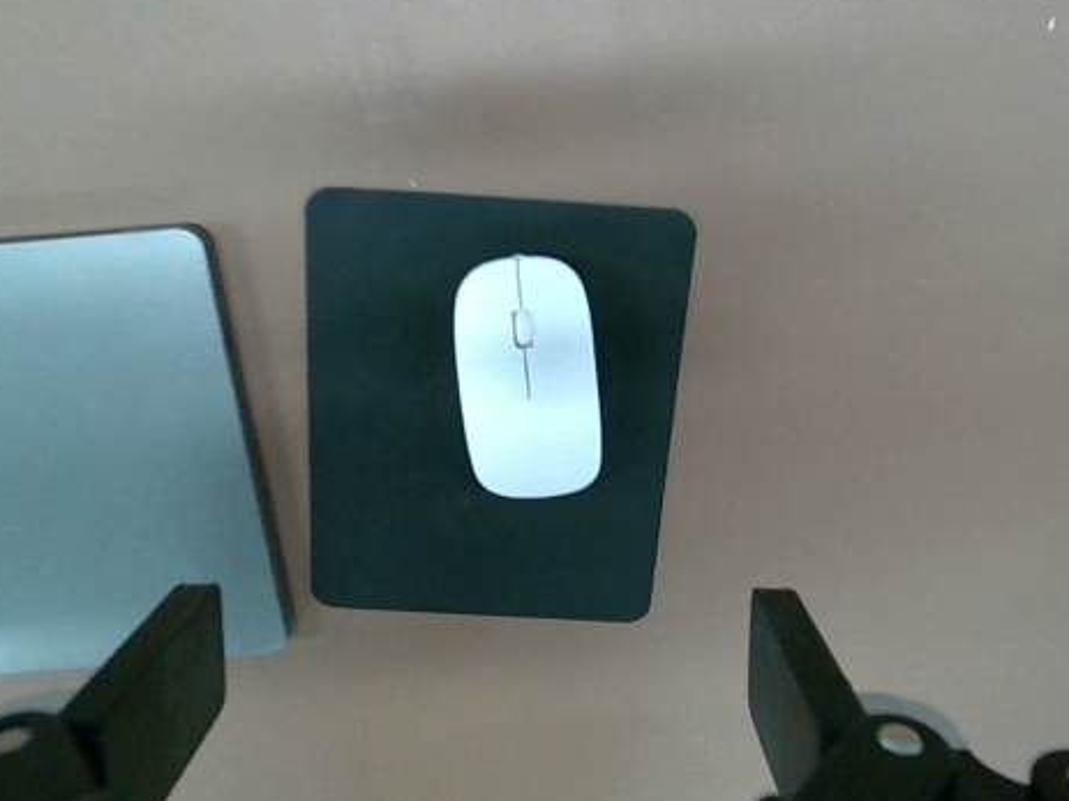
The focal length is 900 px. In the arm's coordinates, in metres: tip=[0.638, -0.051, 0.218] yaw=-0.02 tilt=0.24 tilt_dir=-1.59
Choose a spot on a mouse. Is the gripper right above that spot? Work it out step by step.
Mouse: pixel (520, 319)
Going straight down, the gripper lands at: (519, 247)
Error right in the image ~ 0.000 m
Error up in the image ~ -0.025 m
Image right, in the arm's axes = (cos(yaw), sin(yaw)) = (cos(-0.02), sin(-0.02)) = (1.000, -0.020)
Image up, in the arm's axes = (-sin(yaw), cos(yaw)) = (0.020, 1.000)
Move = error right * image right + error up * image up = 0.000 * (1.000, -0.020) + (-0.025) * (0.020, 1.000) = (-0.001, -0.025) m
Goal = tip + move = (0.638, -0.051) + (-0.001, -0.025) = (0.637, -0.076) m
Distance to move = sqrt((-0.001)**2 + (-0.025)**2) = 0.025 m
Lined up (within 0.02 m)? 0.025 >= 0.02, so no
